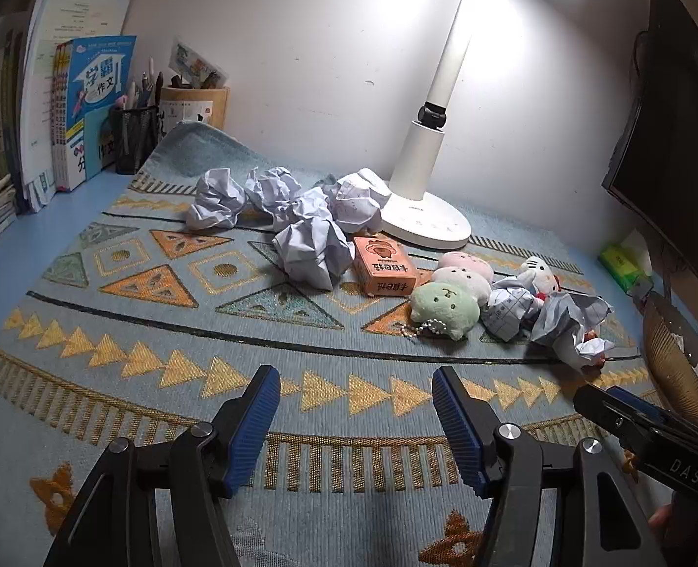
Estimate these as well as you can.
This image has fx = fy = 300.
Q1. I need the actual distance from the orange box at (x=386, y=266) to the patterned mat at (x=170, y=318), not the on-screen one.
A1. Around 161 millimeters, point to point.

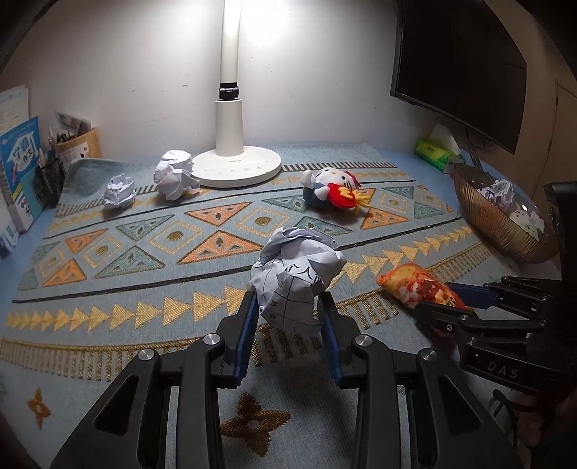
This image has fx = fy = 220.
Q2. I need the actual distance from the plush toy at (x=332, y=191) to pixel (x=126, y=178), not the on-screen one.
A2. Around 282 millimeters, point to point.

